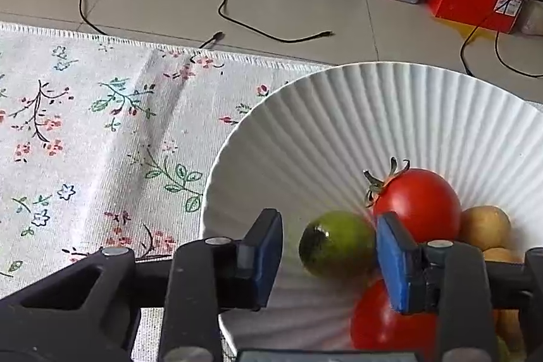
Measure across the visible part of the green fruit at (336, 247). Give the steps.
Real size ≈ 2.6 cm
Edge pixels: (335, 210), (337, 280)
Size in pixels = √((337 - 335)² + (280 - 210)²) = 70 px
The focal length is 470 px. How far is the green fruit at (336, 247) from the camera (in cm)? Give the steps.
Depth = focal length × real size / size in pixels = 470 × 2.6 / 70 = 17.5 cm
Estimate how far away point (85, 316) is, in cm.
6.6
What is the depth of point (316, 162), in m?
0.21
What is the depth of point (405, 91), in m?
0.25
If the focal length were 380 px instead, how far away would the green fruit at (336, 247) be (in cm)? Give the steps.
Depth = focal length × real size / size in pixels = 380 × 2.6 / 70 = 14.1 cm
